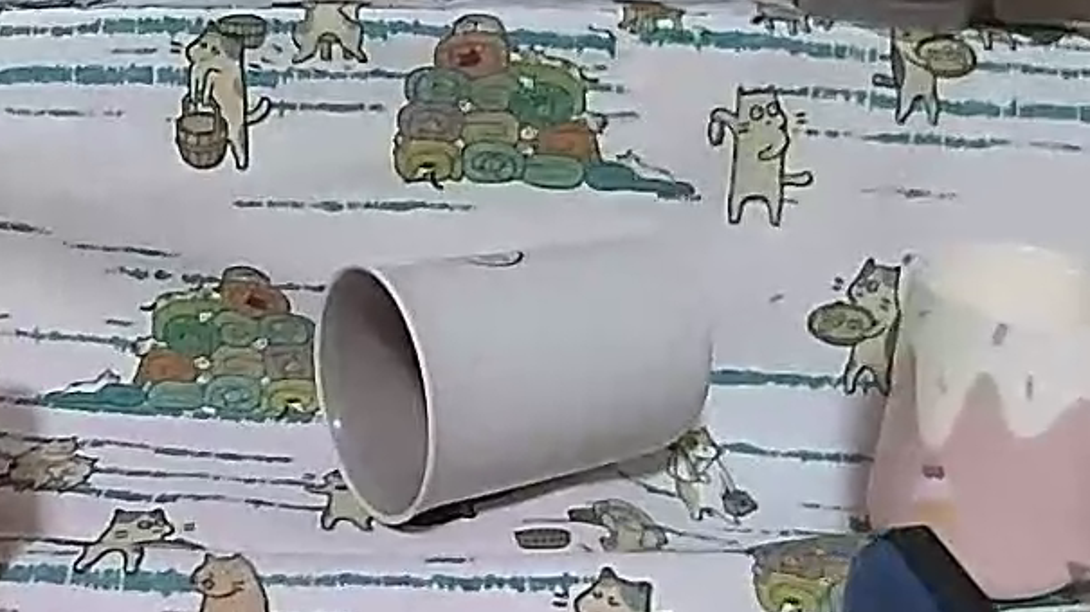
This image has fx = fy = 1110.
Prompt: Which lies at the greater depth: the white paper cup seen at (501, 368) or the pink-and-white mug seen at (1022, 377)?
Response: My answer is the white paper cup.

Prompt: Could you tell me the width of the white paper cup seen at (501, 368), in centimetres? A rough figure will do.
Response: Close to 7 centimetres.

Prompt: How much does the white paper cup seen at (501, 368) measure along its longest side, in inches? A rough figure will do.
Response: 5 inches.

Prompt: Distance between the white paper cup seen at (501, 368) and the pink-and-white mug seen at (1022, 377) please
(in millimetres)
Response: About 150 millimetres apart.

